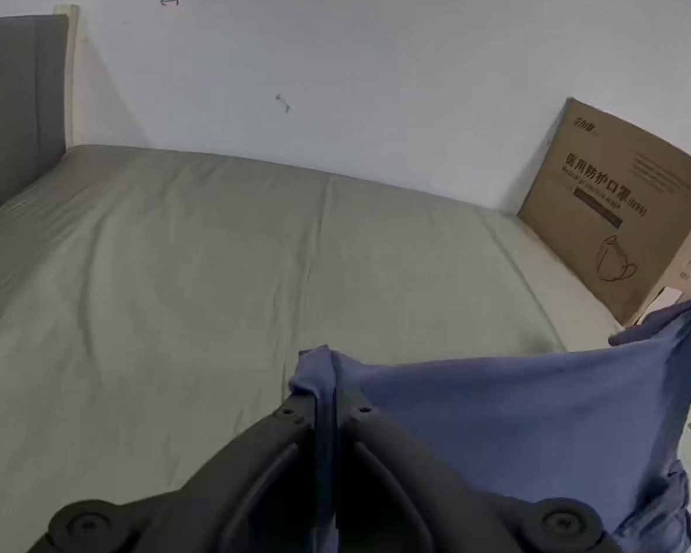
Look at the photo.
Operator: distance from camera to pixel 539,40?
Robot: 75.5 cm
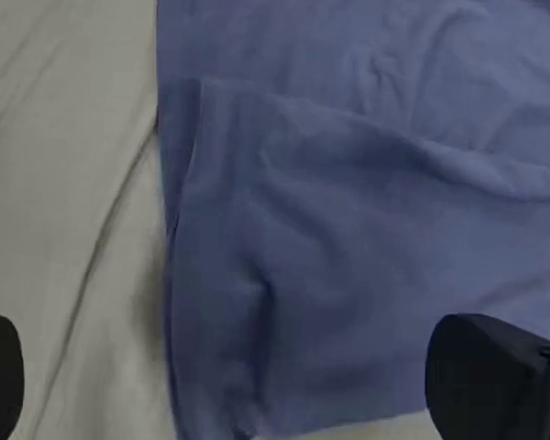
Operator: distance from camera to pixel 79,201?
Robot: 16.2 cm
